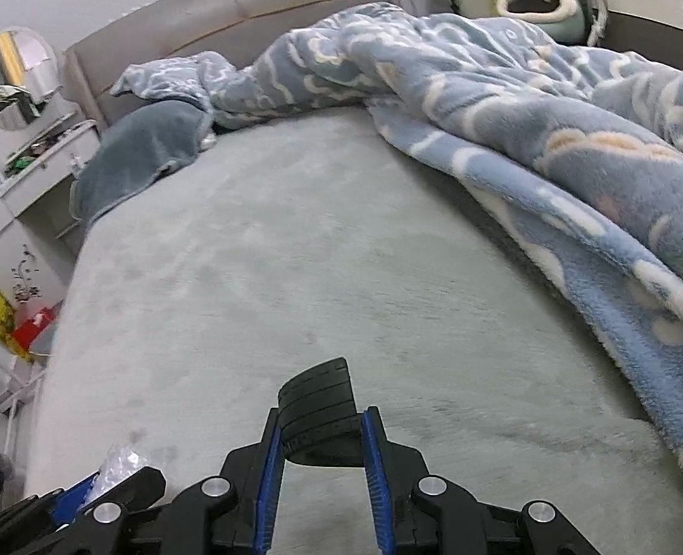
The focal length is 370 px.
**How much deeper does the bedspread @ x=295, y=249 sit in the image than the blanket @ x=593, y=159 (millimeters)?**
148

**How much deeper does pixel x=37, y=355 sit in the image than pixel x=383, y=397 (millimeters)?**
751

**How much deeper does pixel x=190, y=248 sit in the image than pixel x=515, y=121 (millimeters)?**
145

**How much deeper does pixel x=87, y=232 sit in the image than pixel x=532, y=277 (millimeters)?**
478

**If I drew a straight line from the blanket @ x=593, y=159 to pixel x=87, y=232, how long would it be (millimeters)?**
923

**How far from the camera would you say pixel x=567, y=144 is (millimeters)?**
212

